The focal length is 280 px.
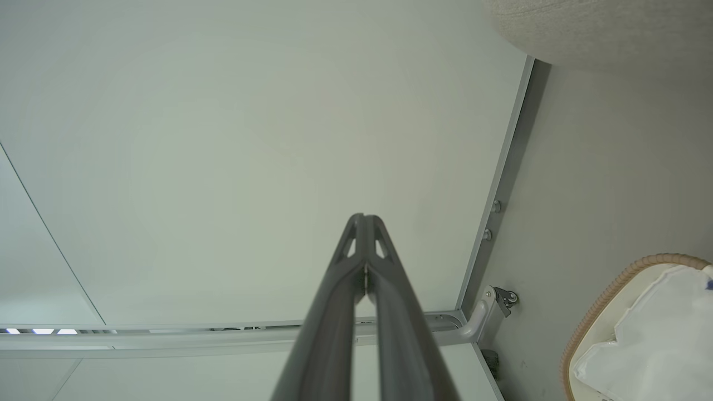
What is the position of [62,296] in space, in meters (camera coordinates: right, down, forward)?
(-0.851, 0.278, 0.748)

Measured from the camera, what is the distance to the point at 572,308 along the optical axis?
1.806 ft

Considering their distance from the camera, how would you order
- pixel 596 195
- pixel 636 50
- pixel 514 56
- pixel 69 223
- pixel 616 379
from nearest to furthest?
pixel 636 50 → pixel 616 379 → pixel 596 195 → pixel 514 56 → pixel 69 223

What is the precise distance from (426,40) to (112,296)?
106.4cm

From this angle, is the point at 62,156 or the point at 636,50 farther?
the point at 62,156

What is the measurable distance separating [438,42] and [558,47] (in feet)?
1.16

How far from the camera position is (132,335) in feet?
2.60

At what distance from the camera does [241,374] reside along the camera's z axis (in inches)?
28.75

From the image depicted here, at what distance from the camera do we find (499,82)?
1.922ft

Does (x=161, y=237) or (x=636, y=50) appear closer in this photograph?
(x=636, y=50)

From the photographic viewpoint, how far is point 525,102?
67.9 cm

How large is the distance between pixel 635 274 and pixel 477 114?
42.1 cm

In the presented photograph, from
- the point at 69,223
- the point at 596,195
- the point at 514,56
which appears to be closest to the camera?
the point at 596,195

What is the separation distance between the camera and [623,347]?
0.35 metres

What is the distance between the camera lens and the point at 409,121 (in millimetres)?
614

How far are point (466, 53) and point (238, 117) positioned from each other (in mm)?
493

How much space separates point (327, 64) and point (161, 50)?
316 mm

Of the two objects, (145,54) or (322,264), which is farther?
(322,264)

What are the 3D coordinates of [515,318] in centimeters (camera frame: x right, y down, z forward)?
(42.9, 31.8, 72.8)

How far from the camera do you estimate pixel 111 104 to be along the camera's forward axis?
536 mm

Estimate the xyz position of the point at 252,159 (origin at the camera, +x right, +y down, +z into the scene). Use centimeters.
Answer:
(-23.6, -9.3, 62.2)

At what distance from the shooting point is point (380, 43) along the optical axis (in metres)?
0.54

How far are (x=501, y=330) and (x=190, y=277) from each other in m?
0.90
